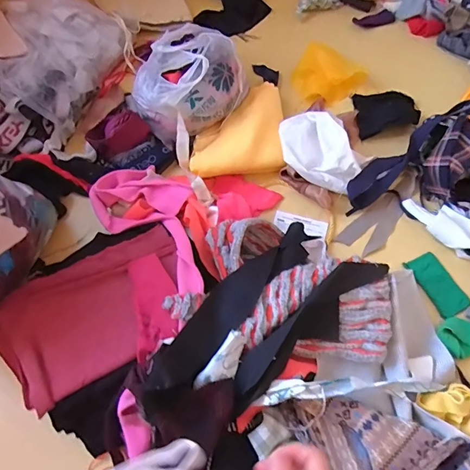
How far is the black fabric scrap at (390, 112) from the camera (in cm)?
78.1
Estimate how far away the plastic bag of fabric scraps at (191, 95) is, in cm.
74.6
